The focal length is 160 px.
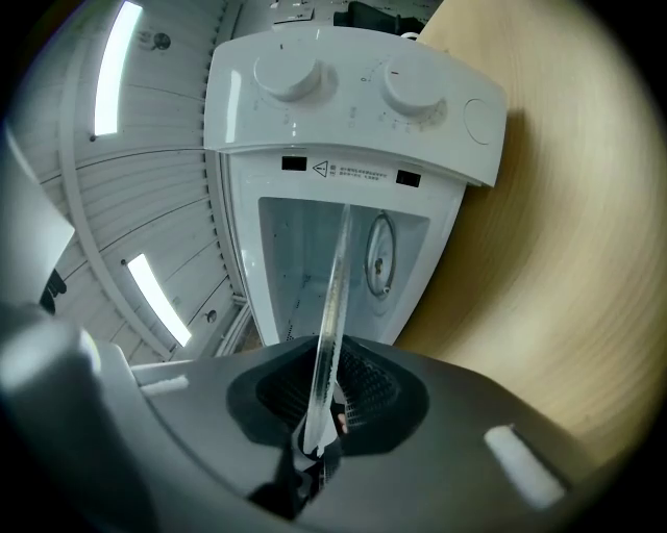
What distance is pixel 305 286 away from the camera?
1.511 ft

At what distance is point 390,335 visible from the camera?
234 millimetres

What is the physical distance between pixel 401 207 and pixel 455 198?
0.194 feet

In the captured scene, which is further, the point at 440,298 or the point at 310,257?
the point at 310,257

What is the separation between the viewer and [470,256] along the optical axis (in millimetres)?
134

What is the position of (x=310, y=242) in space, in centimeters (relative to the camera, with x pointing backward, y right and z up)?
(-44.2, -6.9, 6.3)

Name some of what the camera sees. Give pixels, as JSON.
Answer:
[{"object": "round ring", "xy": [380, 255]}]

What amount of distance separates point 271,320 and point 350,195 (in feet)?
0.685

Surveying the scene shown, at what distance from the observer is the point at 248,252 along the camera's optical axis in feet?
0.544

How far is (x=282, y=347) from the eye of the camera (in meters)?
0.082

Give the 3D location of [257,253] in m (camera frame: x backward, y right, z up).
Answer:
(-0.167, -0.086, 0.012)

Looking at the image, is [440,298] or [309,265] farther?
[309,265]

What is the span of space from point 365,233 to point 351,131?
329mm

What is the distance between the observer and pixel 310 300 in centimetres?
42.4

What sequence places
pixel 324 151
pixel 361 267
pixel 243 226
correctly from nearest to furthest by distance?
pixel 324 151
pixel 243 226
pixel 361 267

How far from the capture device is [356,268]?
1.508 feet

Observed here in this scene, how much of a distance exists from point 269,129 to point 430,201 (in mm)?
149

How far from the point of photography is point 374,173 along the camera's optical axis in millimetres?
124
